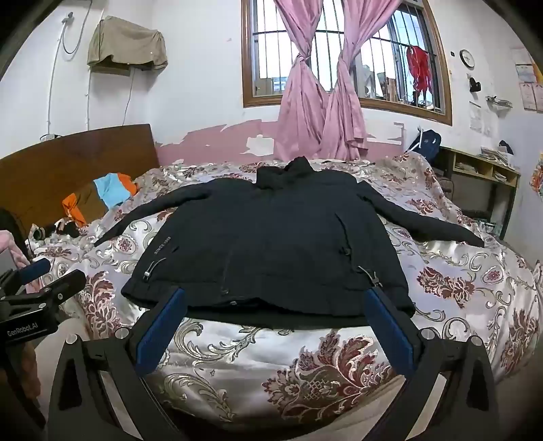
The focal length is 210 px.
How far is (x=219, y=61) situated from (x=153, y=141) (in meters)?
0.91

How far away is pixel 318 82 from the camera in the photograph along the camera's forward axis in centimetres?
121.3

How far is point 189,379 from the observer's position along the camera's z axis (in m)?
0.23

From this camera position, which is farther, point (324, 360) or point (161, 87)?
point (161, 87)

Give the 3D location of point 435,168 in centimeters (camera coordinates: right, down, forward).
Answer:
(111.9, -41.7, 107.1)

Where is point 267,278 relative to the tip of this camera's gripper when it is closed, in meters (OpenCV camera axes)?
(-0.008, 0.026, 0.137)

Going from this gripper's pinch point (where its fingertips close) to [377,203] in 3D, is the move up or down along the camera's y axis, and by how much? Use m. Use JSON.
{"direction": "up", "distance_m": 0.109}

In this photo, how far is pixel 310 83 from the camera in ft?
3.95

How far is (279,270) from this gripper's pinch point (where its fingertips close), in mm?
152

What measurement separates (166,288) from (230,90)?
1554 millimetres

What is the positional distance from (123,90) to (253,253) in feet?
5.83

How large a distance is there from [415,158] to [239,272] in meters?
1.32

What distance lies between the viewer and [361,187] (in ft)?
2.09

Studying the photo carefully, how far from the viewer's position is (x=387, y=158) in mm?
1227

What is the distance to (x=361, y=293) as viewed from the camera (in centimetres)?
25.9

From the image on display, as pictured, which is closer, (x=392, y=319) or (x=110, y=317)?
(x=392, y=319)

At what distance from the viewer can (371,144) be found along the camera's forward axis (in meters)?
1.35

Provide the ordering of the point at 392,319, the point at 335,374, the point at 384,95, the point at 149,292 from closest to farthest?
the point at 392,319, the point at 335,374, the point at 149,292, the point at 384,95

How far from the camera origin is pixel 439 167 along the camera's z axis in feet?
3.43

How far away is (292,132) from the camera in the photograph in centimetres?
138.5

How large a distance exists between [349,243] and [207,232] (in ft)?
0.89

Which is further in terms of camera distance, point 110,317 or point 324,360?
point 110,317

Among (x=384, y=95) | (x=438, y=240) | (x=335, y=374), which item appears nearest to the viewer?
(x=335, y=374)

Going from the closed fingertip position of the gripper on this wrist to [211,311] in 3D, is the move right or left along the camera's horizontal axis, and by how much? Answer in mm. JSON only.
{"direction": "left", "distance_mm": 91}

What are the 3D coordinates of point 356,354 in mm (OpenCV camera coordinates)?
(104, 155, 212)

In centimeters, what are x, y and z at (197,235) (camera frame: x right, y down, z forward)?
(-15.0, 1.3, 40.2)

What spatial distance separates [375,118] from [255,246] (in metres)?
1.49
